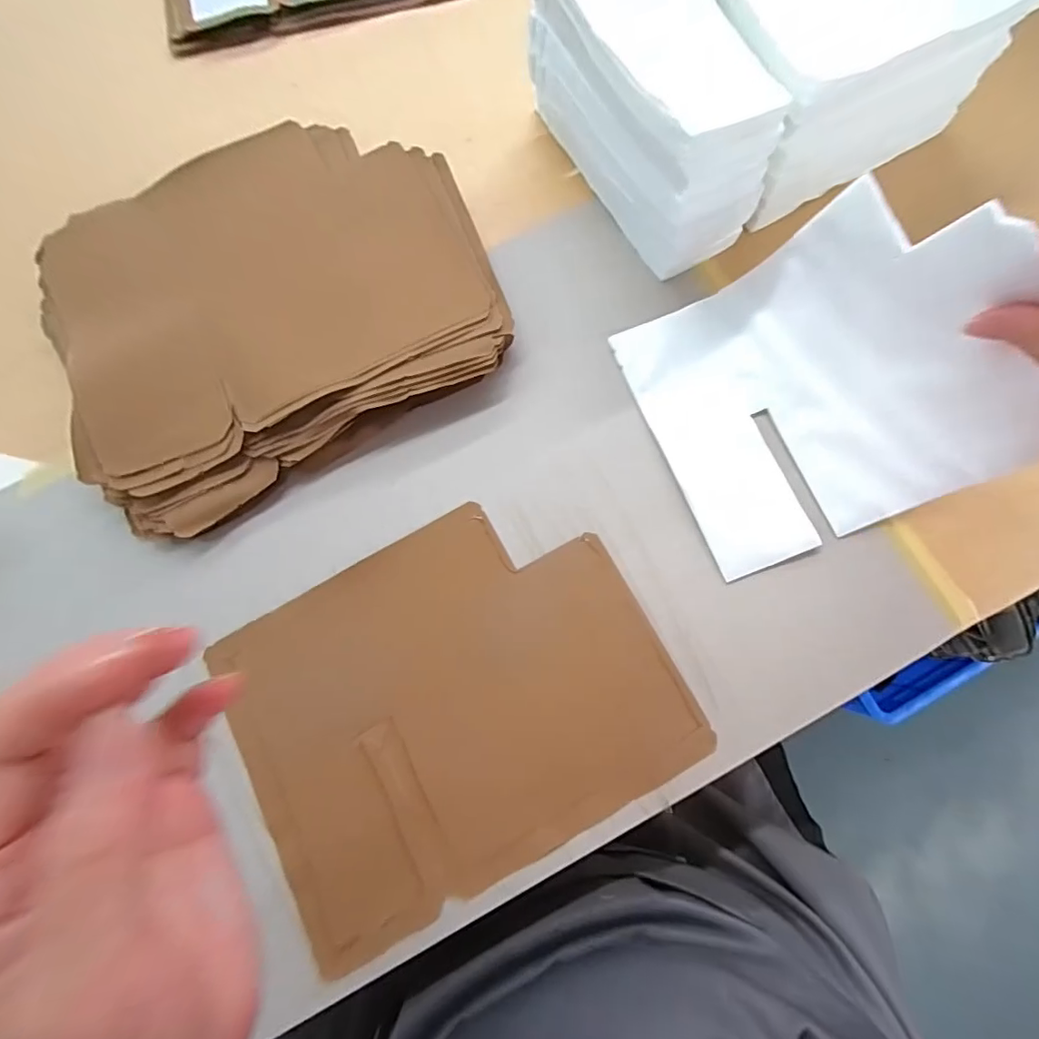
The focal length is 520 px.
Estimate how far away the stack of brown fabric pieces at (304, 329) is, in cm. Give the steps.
Opposite edges: (71, 443), (484, 245)
Real size ~ 30.5 cm
Size in pixels = sqrt((484 - 71)**2 + (443 - 245)**2) = 458 px
Distance from the camera = focal length * real size / size in pixels = 520 * 30.5 / 458 = 34.6 cm
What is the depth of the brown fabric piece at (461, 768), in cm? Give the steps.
Opposite edges: (265, 823), (638, 601)
Real size ~ 25.4 cm
Size in pixels = sqrt((638 - 265)**2 + (823 - 601)**2) = 434 px
Distance from the camera = focal length * real size / size in pixels = 520 * 25.4 / 434 = 30.4 cm
